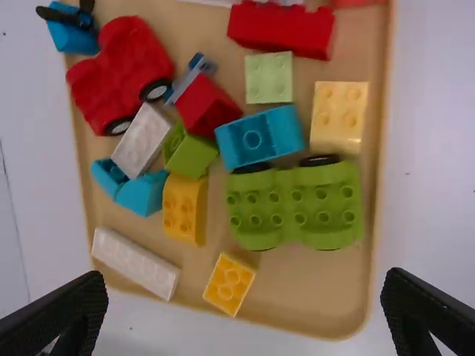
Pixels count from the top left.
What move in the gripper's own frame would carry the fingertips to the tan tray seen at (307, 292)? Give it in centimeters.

right: 5.1, down: 11.3 and forward: 10.1

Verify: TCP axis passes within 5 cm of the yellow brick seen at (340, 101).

no

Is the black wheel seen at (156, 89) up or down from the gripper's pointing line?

up

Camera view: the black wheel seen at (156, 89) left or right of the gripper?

left

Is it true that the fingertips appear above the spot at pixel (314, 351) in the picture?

yes

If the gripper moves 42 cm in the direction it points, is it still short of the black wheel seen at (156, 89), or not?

no

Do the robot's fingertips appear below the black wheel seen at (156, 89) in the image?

yes

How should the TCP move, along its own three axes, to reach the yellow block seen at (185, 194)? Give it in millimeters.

left: 47, down: 40 and forward: 134

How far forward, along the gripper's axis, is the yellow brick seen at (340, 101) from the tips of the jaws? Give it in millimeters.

114

